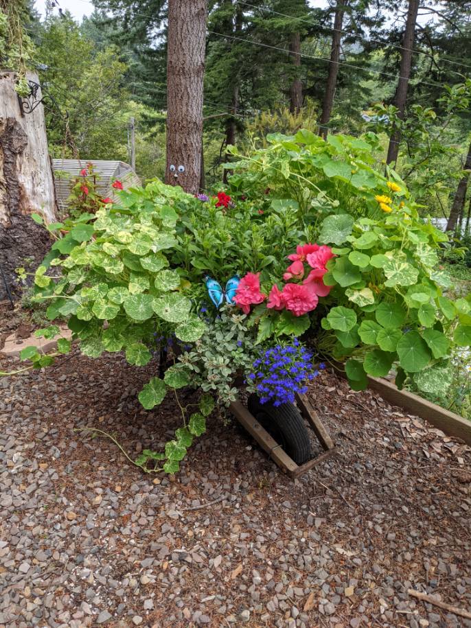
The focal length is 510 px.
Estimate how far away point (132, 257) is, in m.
1.479
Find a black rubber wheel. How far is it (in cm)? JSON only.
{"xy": [283, 427], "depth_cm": 165.0}
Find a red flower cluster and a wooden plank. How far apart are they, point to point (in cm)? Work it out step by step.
Red flower cluster: at (291, 290), depth ≈ 134.9 cm
Wooden plank: at (263, 437), depth ≈ 163.9 cm
Offset across the image ≈ 46.5 cm
Depth offset = 163.9 - 134.9 = 29.0 cm
Distance = √(offset across the image² + depth offset²) = √(46.5² + 29.0²) = 54.8 cm
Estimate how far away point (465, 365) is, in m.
2.274
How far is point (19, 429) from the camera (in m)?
1.716
